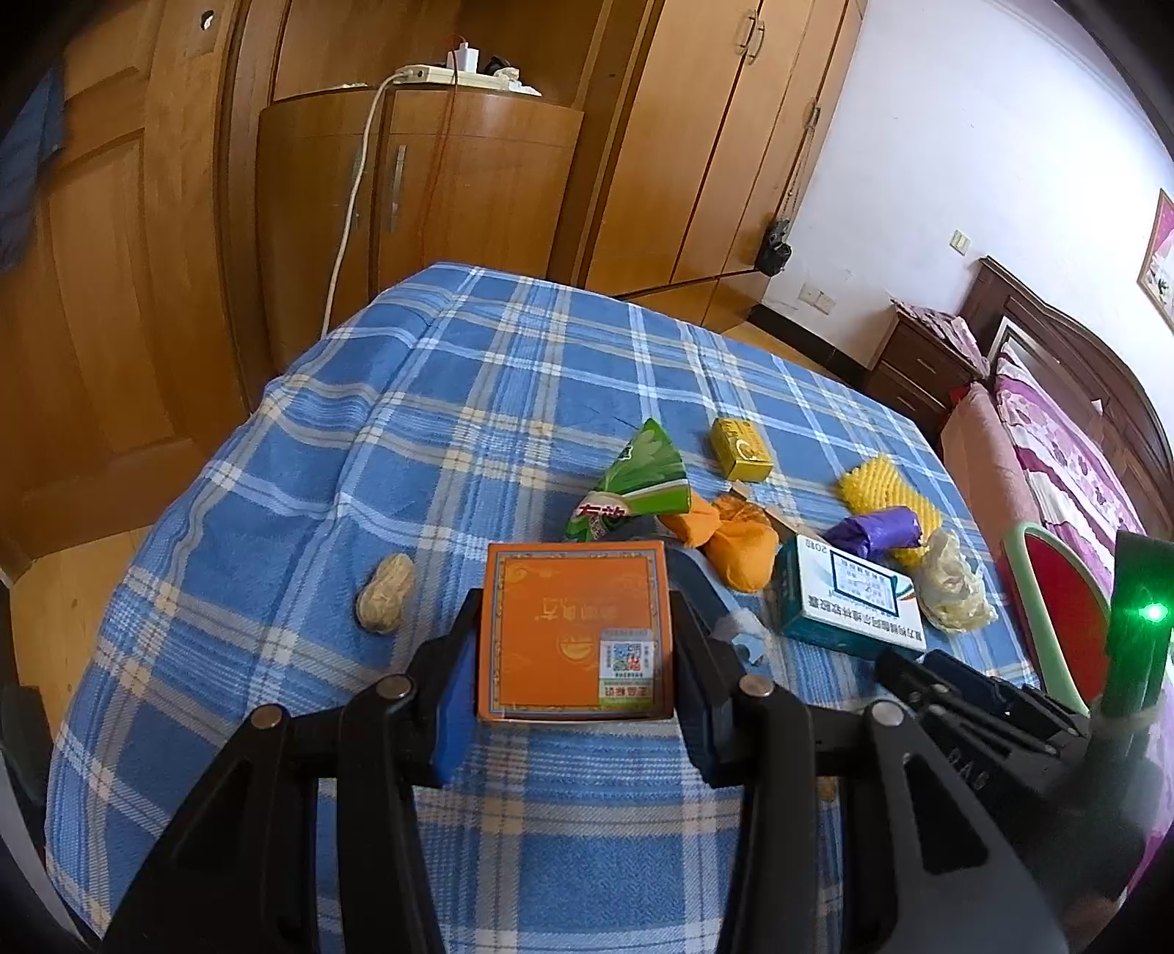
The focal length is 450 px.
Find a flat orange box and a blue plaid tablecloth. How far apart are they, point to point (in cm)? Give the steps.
Flat orange box: at (577, 632), depth ≈ 9.7 cm
Blue plaid tablecloth: at (456, 412), depth ≈ 23.7 cm
Offset across the image ≈ 9.9 cm
Depth offset = 23.7 - 9.7 = 14.0 cm
Distance = sqrt(offset across the image^2 + depth offset^2) = sqrt(9.9^2 + 14.0^2) = 17.1 cm
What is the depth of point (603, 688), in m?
0.091
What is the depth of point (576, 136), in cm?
63.6
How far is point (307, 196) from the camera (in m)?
0.566
